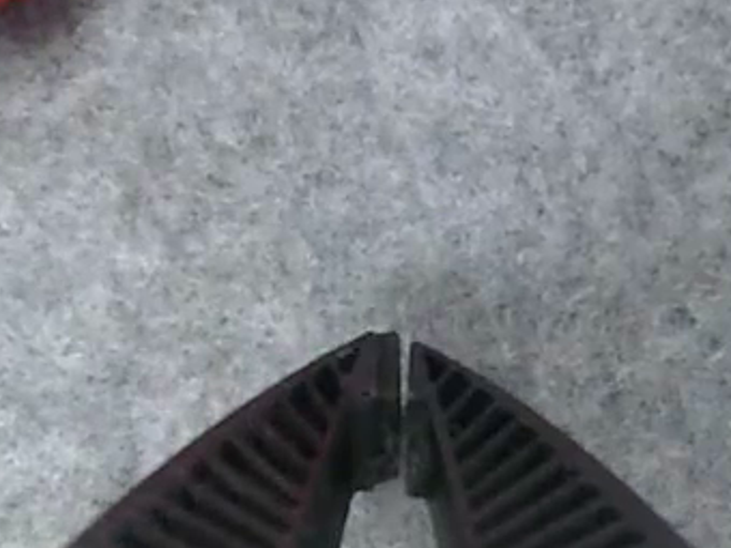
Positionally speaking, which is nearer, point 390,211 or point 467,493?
point 467,493

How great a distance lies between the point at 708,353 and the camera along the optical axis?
5.35 inches

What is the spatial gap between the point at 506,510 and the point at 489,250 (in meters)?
0.050

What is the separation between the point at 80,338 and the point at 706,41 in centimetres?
10.1

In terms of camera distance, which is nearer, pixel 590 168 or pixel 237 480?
pixel 237 480

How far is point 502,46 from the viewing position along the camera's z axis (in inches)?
5.53

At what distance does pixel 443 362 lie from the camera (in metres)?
0.123

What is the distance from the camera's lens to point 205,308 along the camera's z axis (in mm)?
143

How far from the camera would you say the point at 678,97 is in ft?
0.451

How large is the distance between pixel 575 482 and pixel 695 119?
6.4 centimetres

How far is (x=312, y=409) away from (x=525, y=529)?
0.104ft

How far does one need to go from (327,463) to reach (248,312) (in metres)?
0.042

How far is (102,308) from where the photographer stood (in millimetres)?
145

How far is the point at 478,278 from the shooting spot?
14.0 cm

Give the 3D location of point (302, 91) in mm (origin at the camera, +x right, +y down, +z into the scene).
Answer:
(-9, -27, 143)

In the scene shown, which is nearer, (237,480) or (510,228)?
(237,480)

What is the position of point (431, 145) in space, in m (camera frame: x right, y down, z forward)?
(0.010, -0.019, 0.141)

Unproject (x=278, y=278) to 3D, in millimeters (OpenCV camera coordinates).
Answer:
(-12, 1, 142)

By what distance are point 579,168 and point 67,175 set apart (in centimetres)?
7.4

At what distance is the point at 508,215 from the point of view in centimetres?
13.9

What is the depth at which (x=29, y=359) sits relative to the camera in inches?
5.72
